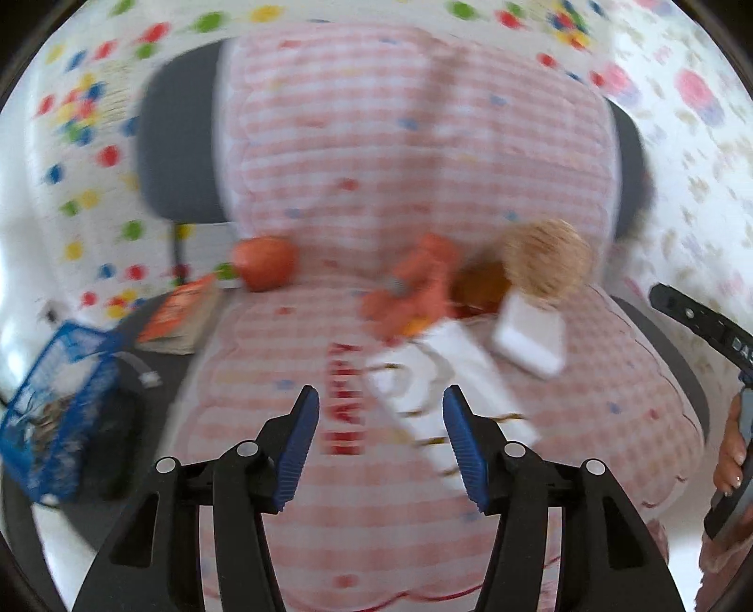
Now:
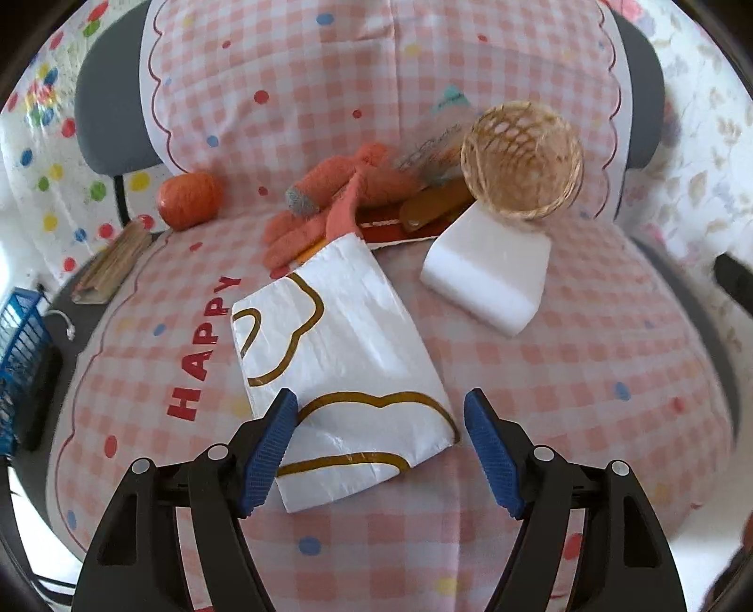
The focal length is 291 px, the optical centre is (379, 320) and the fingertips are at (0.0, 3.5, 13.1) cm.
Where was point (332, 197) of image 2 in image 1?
[421, 285]
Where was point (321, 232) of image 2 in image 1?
[415, 311]
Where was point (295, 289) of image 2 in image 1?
[423, 355]
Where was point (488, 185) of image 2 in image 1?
[525, 278]
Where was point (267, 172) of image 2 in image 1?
[339, 248]
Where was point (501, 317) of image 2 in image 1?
[541, 369]
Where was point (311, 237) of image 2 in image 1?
[409, 315]
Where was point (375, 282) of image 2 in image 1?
[474, 351]
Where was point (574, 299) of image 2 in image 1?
[579, 352]
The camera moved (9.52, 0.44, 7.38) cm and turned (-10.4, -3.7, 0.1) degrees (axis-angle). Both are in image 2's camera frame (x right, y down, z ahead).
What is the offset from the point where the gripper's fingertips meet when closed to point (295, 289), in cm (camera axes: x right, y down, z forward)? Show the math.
Match in image 1: (423, 355)
Lens distortion: small
With the camera's turn undone = (423, 355) rotated by (10.4, 3.7, -0.1) degrees = (442, 302)
Parallax in x = 442 − 295 = 147 px
Pixels from centre = 442 − 379 = 63 px
Depth = (focal length × move right − pixels from centre × move ahead) / parallax = (291 × 9.52 − 63 × 7.38) / 147 = (2770.32 − 464.94) / 147 = 2305.38 / 147 = 15.7 cm
Right of the camera = (x − centre x) × depth / focal length = (295 − 379) × 15.7 / 291 = -4.5 cm
Down from the camera = (y − centre y) × depth / focal length = (289 − 320) × 15.7 / 291 = -1.7 cm
Offset = (right, down, depth) − fingertips = (-4.5, -1.7, 15.7) − (0.0, 3.5, 13.1) = (-4.5, -5.2, 2.6) cm
Between the fingers? no
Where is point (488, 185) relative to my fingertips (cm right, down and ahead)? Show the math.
Match in image 1: (525, 278)
Lens distortion: too large to triangulate
Depth by eye ≈ 18.6 cm
Right of the camera ≈ 8.0 cm
Down from the camera ≈ -9.9 cm
Offset = (right, down, depth) − fingertips = (8.0, -9.9, 18.6) − (0.0, 3.5, 13.1) = (8.0, -13.4, 5.5) cm
Between the fingers? no
